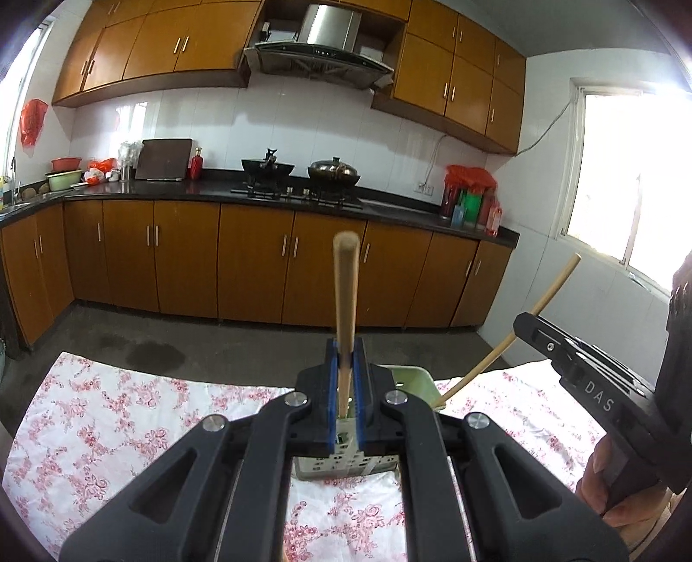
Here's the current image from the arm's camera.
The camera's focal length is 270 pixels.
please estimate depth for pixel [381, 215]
1376 mm.
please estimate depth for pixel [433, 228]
1465 mm.
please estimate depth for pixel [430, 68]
1207 mm.
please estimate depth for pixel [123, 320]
1190 mm.
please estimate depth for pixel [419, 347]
1664 mm.
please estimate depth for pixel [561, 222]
1313 mm.
